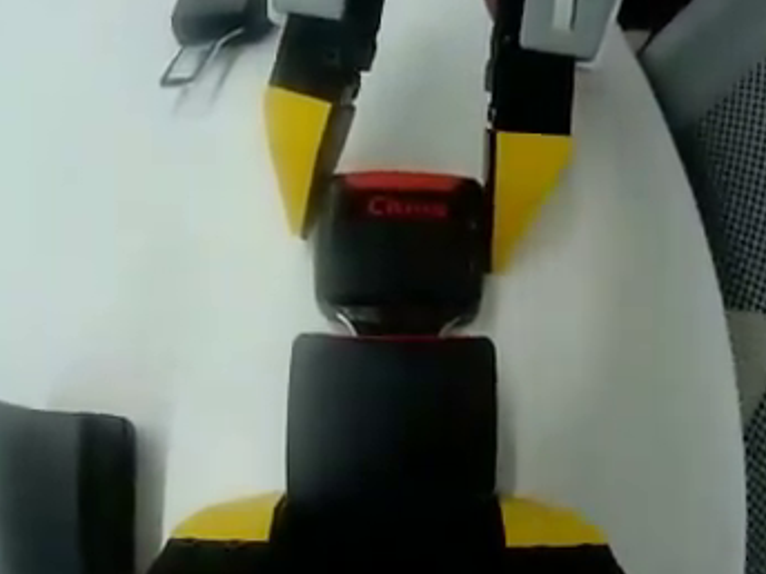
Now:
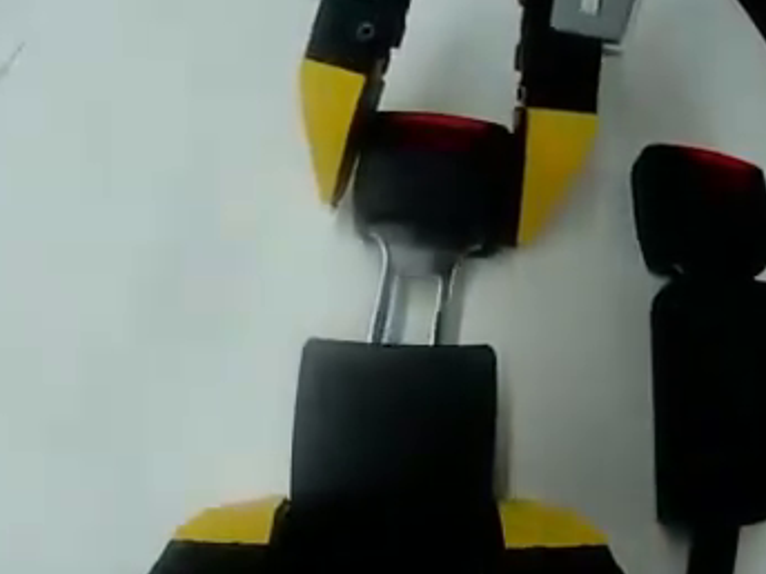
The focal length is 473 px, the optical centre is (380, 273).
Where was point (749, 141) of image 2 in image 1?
hidden
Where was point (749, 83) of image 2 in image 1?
hidden
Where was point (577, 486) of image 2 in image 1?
hidden
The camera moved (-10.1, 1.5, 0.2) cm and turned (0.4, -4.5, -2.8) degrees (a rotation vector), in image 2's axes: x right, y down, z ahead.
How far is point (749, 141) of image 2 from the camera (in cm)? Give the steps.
Match in image 1: hidden, so can't triangulate
Depth by eye ≈ 17.3 cm
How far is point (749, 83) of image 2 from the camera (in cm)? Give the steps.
Match in image 1: hidden, so can't triangulate
Depth by eye ≈ 19.1 cm
